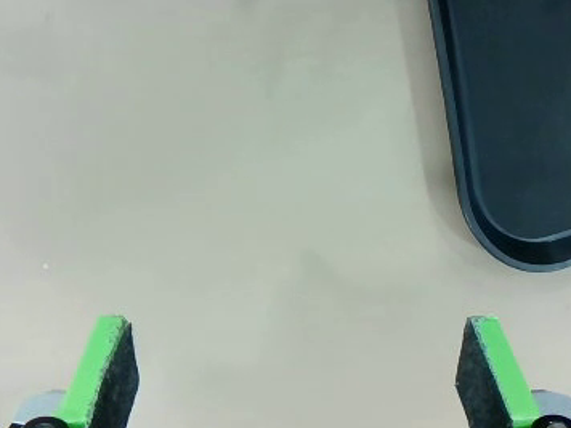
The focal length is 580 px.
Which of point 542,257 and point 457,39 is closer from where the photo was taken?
point 457,39

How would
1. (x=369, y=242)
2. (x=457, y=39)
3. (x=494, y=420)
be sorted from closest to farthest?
(x=494, y=420) < (x=457, y=39) < (x=369, y=242)

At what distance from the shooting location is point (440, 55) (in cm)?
28.1

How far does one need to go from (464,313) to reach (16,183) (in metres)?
0.258

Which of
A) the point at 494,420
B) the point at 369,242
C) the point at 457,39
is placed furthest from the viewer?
the point at 369,242

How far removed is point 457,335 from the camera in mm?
326

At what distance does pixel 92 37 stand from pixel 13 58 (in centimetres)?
4.4

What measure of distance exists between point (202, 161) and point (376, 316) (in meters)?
0.127

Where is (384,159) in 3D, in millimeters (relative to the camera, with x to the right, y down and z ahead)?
(51, -28, 298)

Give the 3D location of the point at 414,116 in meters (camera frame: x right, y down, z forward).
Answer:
(0.067, -0.051, 0.294)

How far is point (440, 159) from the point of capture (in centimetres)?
30.1

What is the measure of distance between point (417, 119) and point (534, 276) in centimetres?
12.2

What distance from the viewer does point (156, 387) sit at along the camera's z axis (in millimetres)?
314

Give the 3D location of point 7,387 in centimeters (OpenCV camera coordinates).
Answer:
(-16.4, 10.5, 30.7)

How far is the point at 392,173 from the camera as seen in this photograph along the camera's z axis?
0.984 ft

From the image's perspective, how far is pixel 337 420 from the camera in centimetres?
33.0

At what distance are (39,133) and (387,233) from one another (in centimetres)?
19.0

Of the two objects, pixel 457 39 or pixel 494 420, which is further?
pixel 457 39

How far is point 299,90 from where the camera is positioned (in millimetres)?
286

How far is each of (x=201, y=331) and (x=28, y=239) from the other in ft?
0.345

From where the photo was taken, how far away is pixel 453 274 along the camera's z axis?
1.039ft

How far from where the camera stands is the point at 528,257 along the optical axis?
0.306 meters
